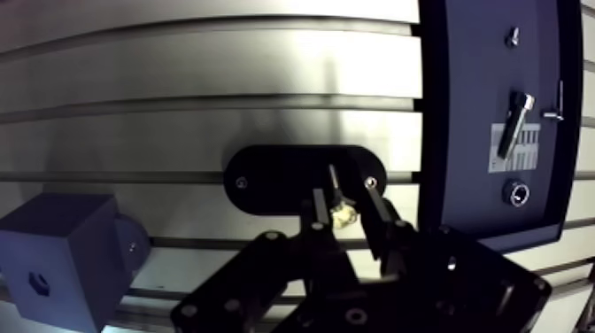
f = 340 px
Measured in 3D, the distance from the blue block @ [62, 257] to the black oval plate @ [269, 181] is 13.6 cm.
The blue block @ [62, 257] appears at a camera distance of 16.1 cm.
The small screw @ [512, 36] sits 18.3 cm from the camera.
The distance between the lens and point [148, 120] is 21.0 cm.
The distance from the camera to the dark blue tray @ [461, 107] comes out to 20.2 cm.
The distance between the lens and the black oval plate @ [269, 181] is 20.9 cm.
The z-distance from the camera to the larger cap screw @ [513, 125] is 19.7 cm.
